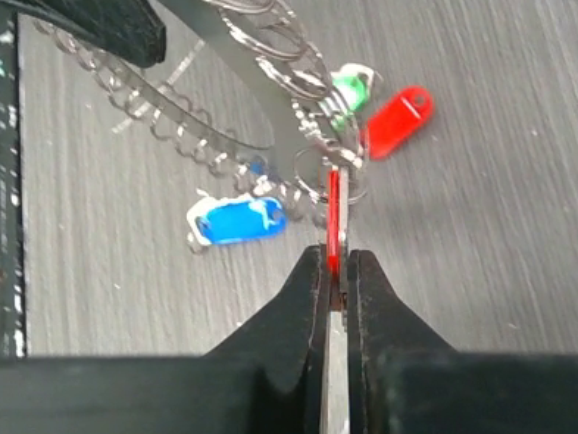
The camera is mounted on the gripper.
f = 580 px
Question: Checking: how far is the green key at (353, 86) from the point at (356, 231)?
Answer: 82 mm

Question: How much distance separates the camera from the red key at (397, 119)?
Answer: 308 mm

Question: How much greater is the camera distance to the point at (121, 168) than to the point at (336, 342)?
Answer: 53 mm

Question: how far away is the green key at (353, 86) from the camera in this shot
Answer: 322 mm

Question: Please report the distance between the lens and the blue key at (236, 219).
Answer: 324 mm

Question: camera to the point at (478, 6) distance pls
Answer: 318 mm

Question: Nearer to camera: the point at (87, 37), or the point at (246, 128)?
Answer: The point at (87, 37)

